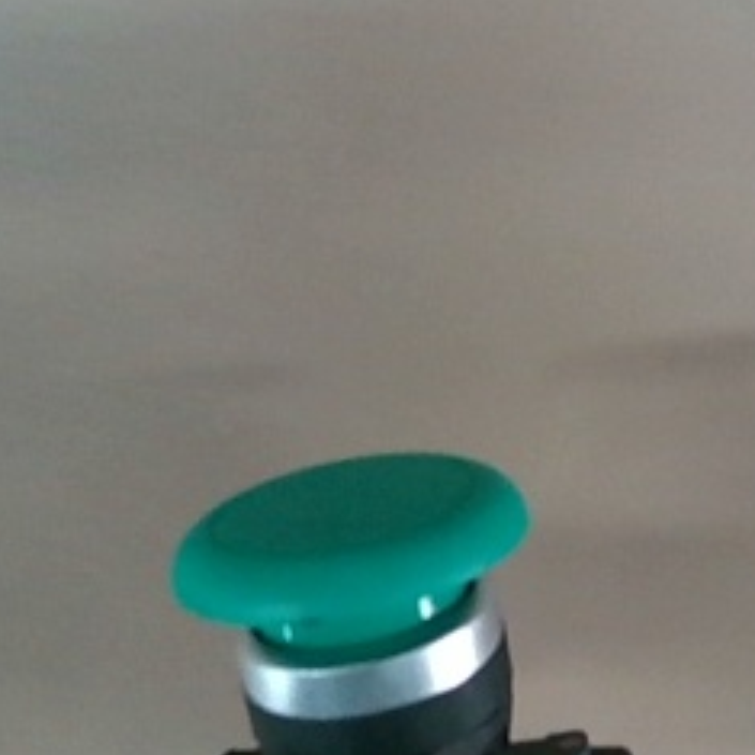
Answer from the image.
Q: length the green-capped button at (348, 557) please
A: 1.4 in
